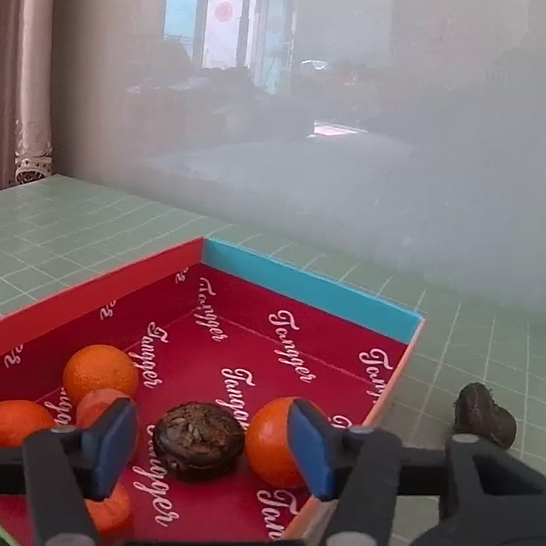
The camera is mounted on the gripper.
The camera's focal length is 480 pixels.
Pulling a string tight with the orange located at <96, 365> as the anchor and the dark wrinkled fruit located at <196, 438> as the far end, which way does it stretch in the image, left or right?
right
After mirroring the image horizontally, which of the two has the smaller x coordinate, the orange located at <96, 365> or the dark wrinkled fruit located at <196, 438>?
the dark wrinkled fruit
